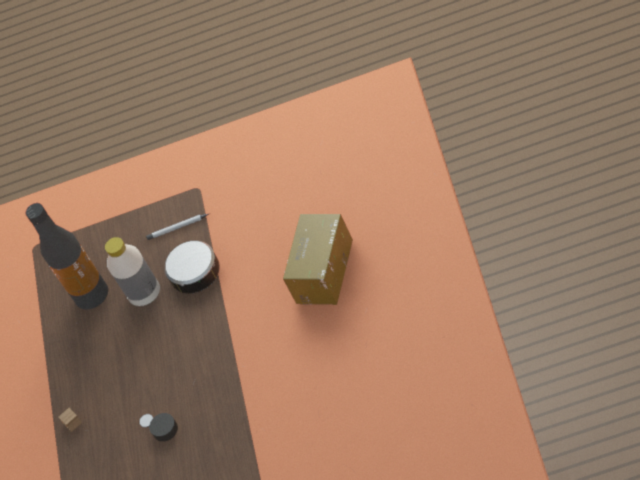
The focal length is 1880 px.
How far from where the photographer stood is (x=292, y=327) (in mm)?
2909

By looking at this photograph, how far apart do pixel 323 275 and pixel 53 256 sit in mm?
432

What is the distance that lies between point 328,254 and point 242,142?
0.37 meters

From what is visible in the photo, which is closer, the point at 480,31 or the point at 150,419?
the point at 150,419

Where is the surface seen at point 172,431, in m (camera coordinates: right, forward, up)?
(-0.223, 2.843, -0.290)

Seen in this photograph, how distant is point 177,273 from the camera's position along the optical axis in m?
2.99

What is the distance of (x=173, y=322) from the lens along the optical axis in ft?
9.79

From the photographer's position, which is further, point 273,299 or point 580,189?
point 580,189

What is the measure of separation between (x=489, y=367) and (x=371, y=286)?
25.5 cm

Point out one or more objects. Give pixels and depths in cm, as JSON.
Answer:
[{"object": "cap", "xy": [163, 427], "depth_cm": 284.5}]

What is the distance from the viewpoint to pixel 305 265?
2.88m

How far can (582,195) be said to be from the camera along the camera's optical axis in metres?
3.85

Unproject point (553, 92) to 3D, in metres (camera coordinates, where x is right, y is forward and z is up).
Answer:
(0.501, 4.033, 0.317)

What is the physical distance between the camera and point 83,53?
4541 mm

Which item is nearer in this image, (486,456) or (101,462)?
(486,456)

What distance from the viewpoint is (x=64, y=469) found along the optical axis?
2.88 m

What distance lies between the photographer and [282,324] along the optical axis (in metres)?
2.92

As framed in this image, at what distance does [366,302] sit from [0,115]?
1850mm
